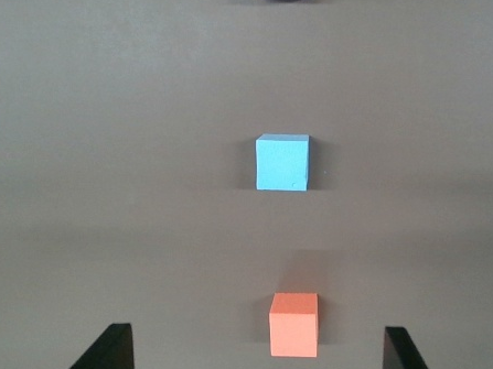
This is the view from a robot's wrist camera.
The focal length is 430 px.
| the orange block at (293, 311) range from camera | 55.9 centimeters |
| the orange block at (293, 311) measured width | 6.1 centimeters |
